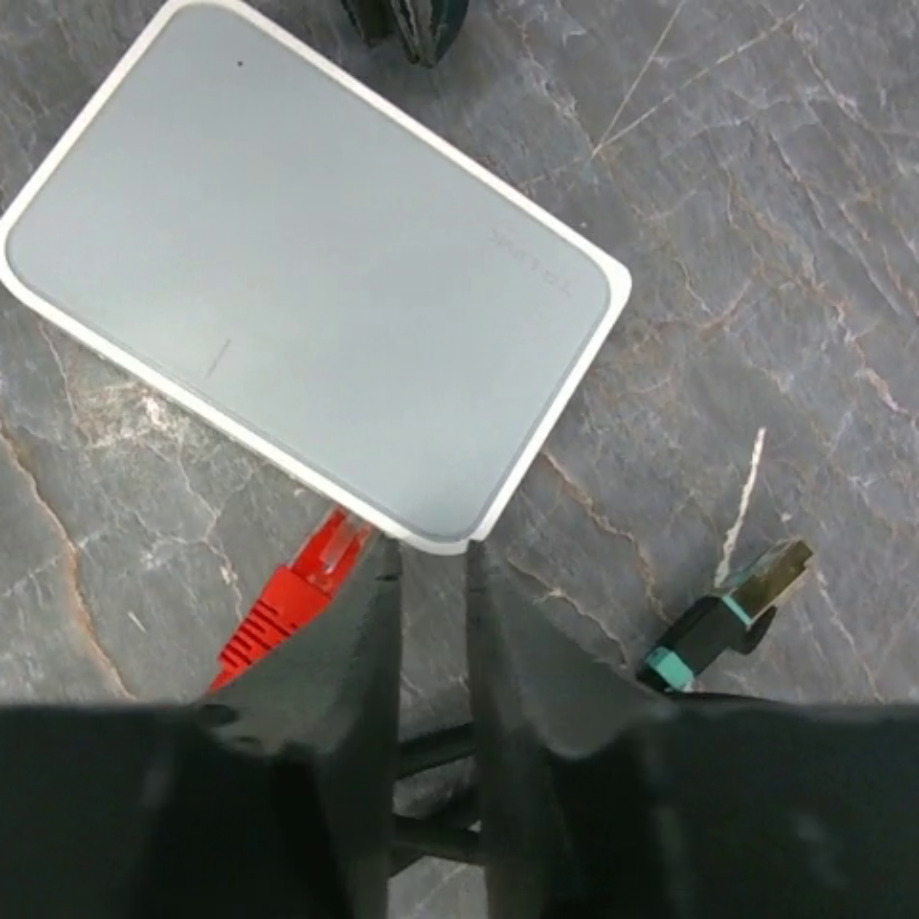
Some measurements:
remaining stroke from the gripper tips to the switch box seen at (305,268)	4.9cm.
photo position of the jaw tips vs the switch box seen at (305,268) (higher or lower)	Lower.
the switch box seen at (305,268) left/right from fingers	Left 2.5cm.
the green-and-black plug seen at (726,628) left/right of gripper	Right.
